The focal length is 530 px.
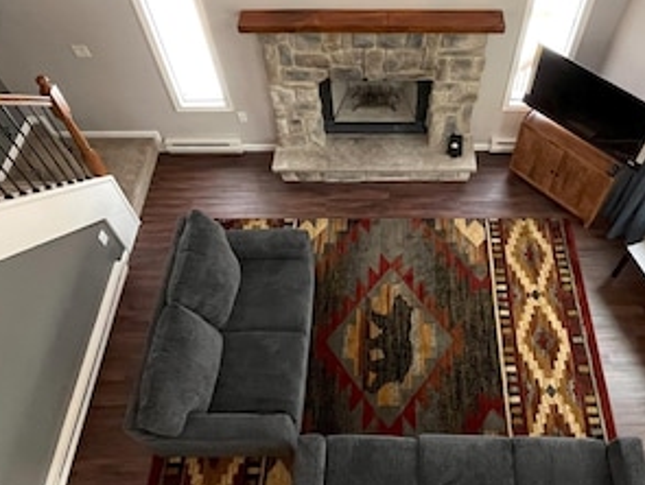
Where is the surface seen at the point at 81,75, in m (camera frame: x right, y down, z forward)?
(-1.96, -1.43, 4.56)

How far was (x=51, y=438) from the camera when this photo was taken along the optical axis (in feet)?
11.0

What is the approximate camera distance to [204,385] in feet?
10.1

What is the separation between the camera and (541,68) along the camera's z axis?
3711mm

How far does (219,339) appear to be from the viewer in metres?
3.32

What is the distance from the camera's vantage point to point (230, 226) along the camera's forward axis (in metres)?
4.42

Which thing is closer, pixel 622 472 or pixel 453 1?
pixel 622 472

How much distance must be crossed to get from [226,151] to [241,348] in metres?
2.22

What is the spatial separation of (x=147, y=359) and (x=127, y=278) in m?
1.43

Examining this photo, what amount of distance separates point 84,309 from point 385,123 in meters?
2.74

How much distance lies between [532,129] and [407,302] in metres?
1.72

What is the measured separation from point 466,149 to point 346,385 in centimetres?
223

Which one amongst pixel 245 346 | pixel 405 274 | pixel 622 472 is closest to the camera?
pixel 622 472

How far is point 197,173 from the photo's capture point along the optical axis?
4871 millimetres

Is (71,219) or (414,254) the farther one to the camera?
(414,254)

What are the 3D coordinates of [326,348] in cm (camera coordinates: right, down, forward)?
(7, 69, 374)

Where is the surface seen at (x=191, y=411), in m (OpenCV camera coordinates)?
(-0.65, 0.86, 3.00)

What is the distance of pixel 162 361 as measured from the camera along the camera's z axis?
2.93 metres

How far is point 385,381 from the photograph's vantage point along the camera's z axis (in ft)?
11.7

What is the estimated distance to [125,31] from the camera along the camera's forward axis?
415cm

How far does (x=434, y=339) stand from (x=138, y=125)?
3240 mm

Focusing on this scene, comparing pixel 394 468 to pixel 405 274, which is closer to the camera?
pixel 394 468

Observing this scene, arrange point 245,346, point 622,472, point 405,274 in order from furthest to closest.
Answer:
point 405,274, point 245,346, point 622,472
